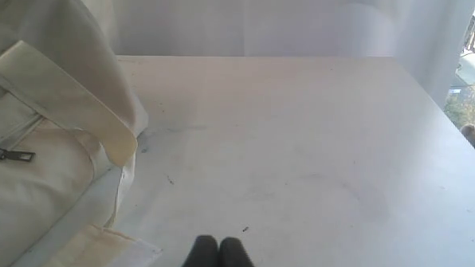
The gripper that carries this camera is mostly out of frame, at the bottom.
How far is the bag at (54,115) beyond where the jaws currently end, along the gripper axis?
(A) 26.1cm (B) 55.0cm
A
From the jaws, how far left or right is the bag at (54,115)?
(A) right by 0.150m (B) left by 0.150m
B
